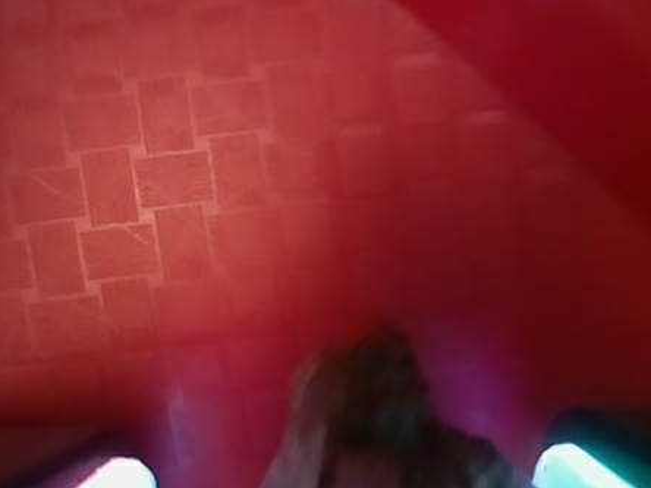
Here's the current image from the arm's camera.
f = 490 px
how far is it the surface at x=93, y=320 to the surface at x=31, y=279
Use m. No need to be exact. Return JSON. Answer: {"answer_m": 0.01}
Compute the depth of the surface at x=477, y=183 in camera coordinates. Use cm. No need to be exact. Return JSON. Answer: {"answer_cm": 7}
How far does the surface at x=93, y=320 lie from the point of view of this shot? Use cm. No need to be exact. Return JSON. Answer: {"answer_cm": 6}
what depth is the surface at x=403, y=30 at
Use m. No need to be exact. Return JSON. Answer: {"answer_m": 0.07}
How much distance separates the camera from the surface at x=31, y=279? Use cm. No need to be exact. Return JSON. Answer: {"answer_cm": 6}
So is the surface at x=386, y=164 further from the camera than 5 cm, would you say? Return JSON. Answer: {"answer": true}
